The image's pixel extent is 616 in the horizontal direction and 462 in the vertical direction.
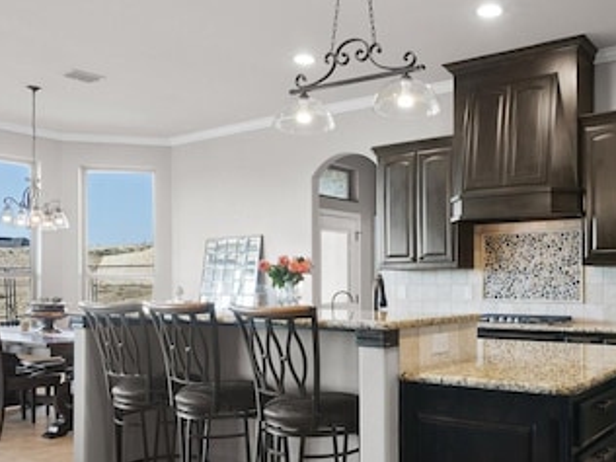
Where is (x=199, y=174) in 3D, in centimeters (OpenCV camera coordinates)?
(-127, -67, 843)

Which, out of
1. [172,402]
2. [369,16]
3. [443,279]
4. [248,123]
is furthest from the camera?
[248,123]

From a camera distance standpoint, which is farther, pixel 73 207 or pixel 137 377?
pixel 73 207

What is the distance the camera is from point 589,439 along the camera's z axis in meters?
2.05

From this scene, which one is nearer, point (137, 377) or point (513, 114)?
point (137, 377)

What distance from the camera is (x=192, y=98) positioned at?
6934 mm

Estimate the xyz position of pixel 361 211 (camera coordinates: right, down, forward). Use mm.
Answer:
(785, -261, 9276)

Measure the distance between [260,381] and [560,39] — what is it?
137 inches

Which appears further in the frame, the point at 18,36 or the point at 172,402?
the point at 18,36

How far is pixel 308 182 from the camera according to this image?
7169mm

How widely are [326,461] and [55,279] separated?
20.2ft

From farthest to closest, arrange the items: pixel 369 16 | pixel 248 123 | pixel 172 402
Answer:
pixel 248 123 → pixel 369 16 → pixel 172 402

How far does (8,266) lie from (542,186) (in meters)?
6.31

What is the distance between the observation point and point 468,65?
5.23m

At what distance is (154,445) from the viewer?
11.5 ft

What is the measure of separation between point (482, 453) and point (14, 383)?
15.9 ft

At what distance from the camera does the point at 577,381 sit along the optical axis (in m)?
1.98

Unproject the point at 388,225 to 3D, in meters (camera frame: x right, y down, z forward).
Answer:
(0.75, -0.05, 5.95)

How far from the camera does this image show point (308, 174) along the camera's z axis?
7164mm

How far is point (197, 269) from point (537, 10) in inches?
209

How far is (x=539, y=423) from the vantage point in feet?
6.49

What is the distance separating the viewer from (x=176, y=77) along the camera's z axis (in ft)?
20.4

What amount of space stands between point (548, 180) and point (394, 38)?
1.55 metres
